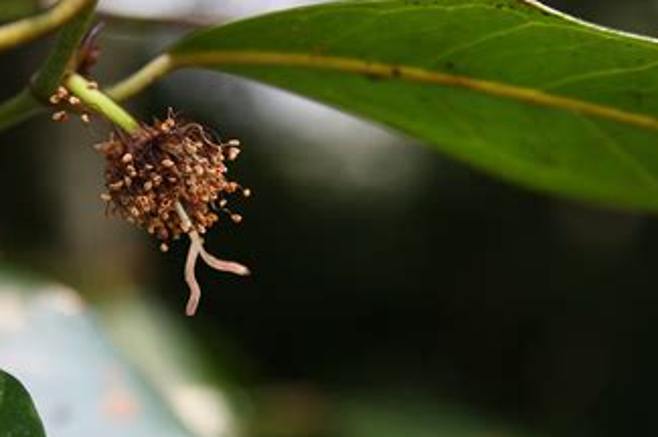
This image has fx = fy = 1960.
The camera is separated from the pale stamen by 0.19 m.
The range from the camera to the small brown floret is 0.19 m.
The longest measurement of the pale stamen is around 0.01 m.
